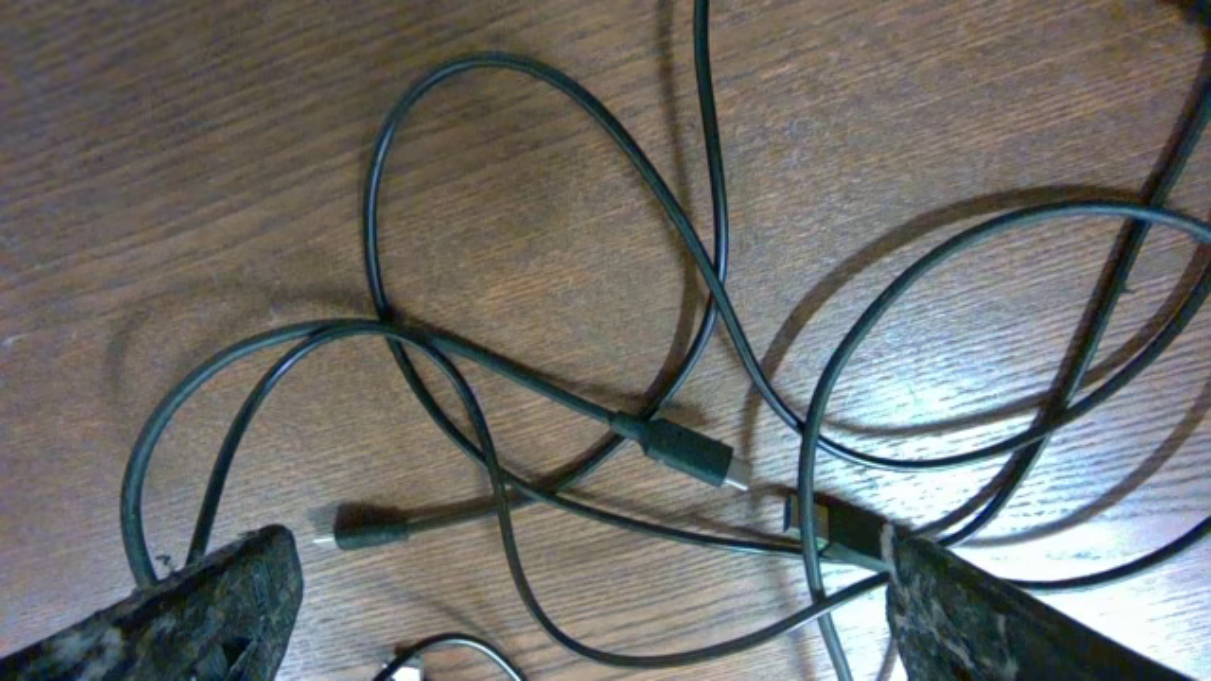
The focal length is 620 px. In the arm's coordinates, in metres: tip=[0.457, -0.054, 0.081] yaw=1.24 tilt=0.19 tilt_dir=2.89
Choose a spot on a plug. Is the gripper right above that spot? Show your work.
Plug: at (691, 453)
Going straight down, the gripper lands at: (606, 385)
Error right in the picture ≈ 0.024 m
Error up in the picture ≈ -0.016 m
Picture right, in the arm's axes = (cos(yaw), sin(yaw)) = (cos(1.24), sin(1.24)) = (0.325, 0.946)
Picture up, in the arm's axes = (-sin(yaw), cos(yaw)) = (-0.946, 0.325)
Move = error right · picture right + error up · picture up = 0.024 · (0.325, 0.946) + (-0.016) · (-0.946, 0.325) = (0.023, 0.018) m
Target = tip + move = (0.457, -0.054) + (0.023, 0.018) = (0.480, -0.036) m
Distance to move = √(0.023² + 0.018²) = 0.029 m
Lined up (within 0.02 m)? 0.029 ≥ 0.02, so no
